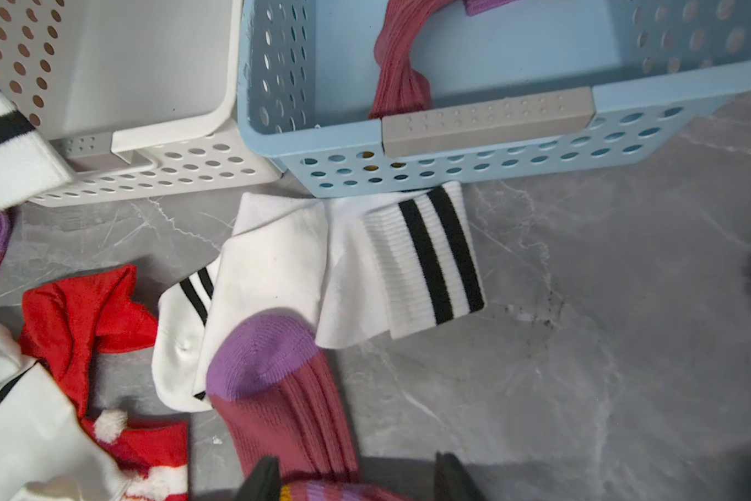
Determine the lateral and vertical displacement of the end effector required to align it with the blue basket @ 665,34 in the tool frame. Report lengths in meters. Right by 0.161 metres, up by 0.101 metres.
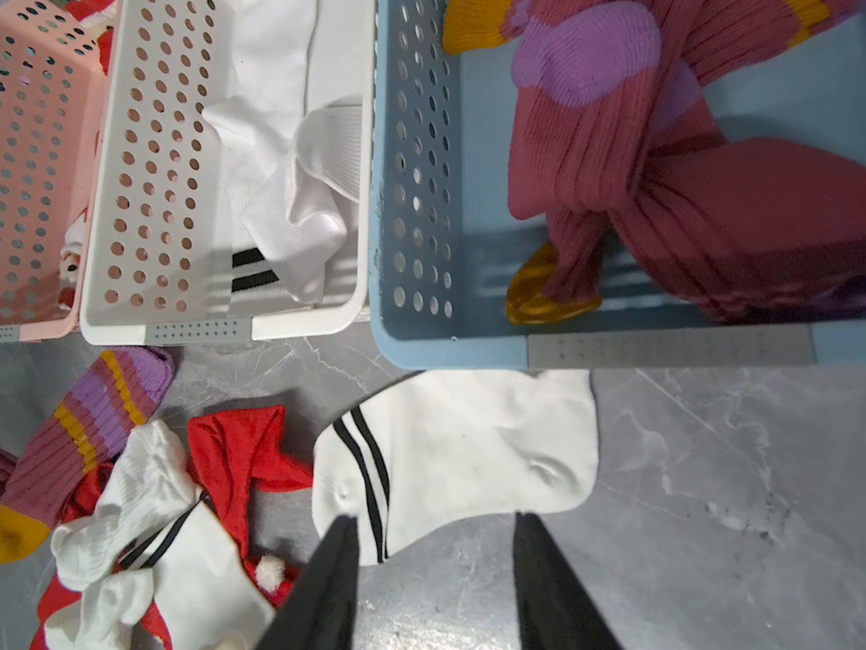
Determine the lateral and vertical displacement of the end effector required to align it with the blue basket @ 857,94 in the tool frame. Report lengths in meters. Right by 0.189 metres, up by 0.071 metres.
